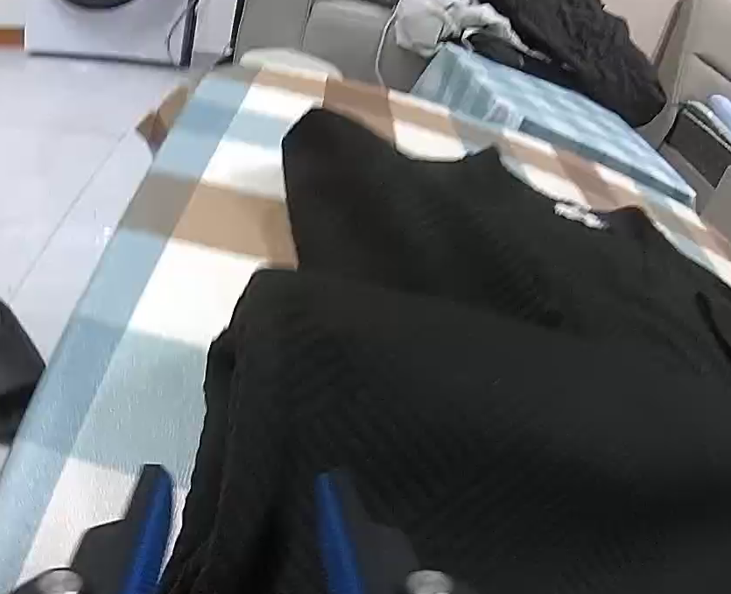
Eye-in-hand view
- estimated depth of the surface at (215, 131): 0.4 m
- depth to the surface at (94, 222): 1.1 m
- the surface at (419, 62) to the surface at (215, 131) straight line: 1.5 m
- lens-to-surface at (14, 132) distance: 1.3 m
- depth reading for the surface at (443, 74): 1.6 m
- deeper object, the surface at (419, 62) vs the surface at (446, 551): the surface at (419, 62)
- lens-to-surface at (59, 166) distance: 1.2 m
